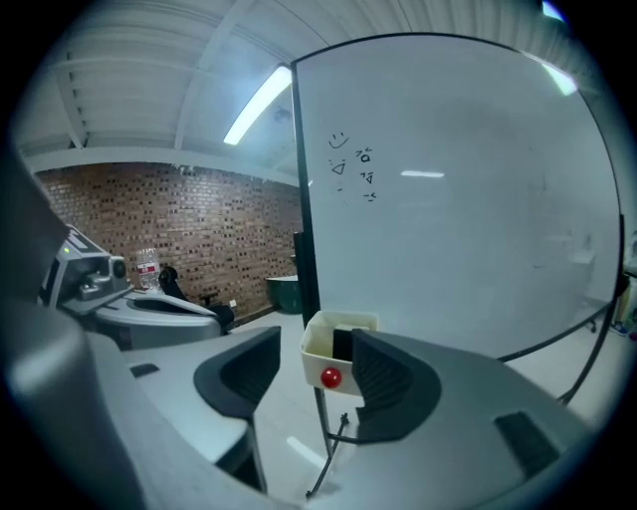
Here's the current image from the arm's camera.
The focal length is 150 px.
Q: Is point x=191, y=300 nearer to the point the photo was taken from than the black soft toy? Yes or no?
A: not found
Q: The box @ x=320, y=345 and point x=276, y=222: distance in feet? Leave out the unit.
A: 9.2
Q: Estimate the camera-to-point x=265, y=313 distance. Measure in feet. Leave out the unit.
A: 8.1
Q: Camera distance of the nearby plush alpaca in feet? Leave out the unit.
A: no nearby plush alpaca visible
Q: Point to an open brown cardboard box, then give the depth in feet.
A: not in view
